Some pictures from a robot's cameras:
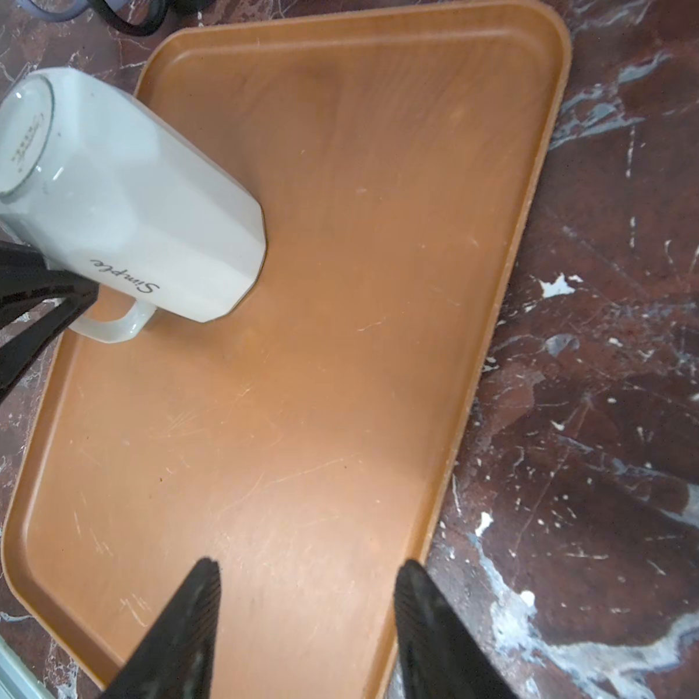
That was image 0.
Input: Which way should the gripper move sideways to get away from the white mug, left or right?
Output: Right
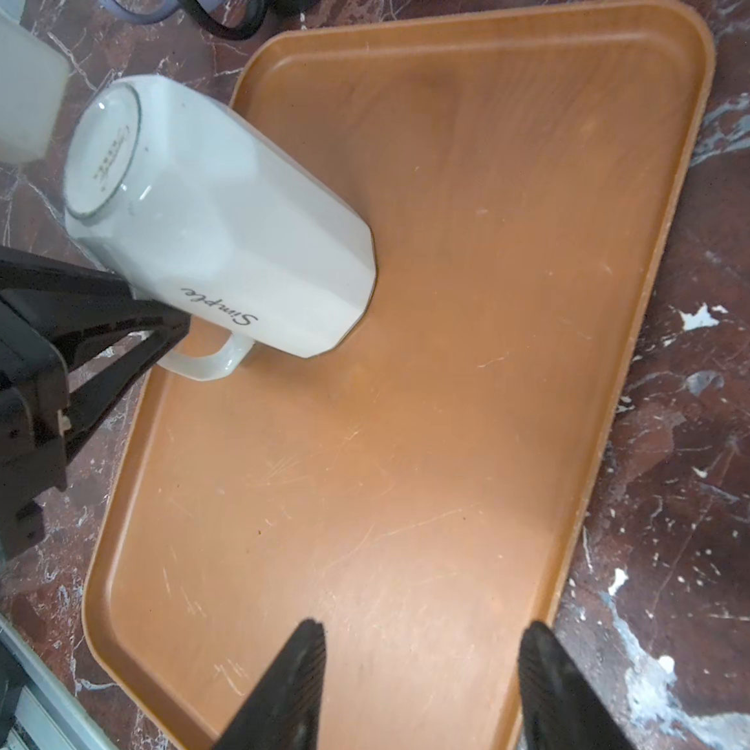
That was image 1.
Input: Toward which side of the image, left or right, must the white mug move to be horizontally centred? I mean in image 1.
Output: Right
